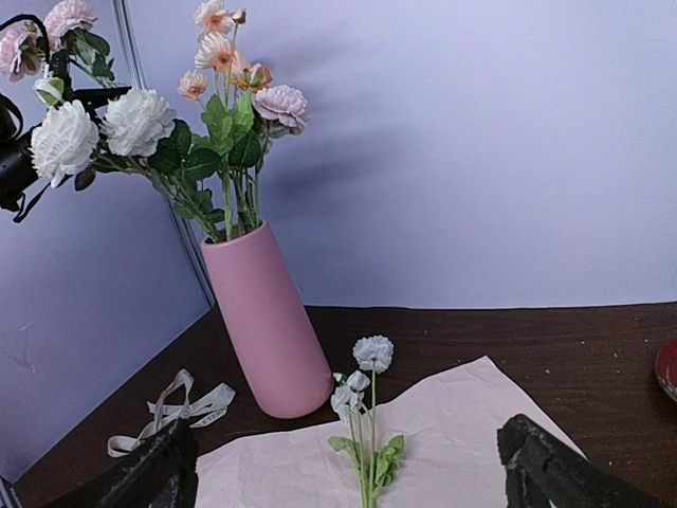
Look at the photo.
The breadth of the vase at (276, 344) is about 0.101 meters.
